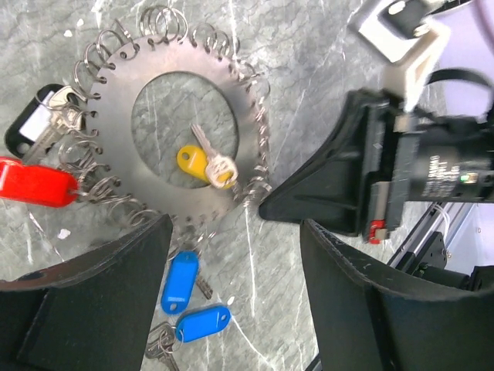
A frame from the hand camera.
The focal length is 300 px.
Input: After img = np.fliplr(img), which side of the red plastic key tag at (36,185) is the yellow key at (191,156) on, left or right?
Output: left
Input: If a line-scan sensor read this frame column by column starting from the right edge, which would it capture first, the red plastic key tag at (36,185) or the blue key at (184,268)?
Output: the blue key
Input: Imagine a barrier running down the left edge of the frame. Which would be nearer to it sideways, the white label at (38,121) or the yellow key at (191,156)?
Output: the white label
